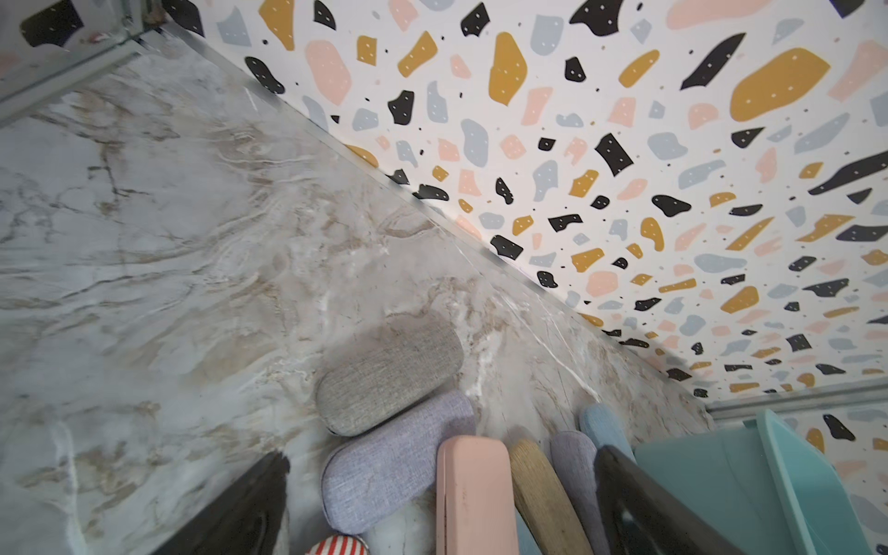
Right now, the grey fabric case at 380,469 is 18.0 centimeters from the gripper tips.
From the hand's current position, the pink case at 476,502 is to the right.
Only counting the approach direction, the pink case at 476,502 is forward of the fingertip plane by 9.2 centimeters.
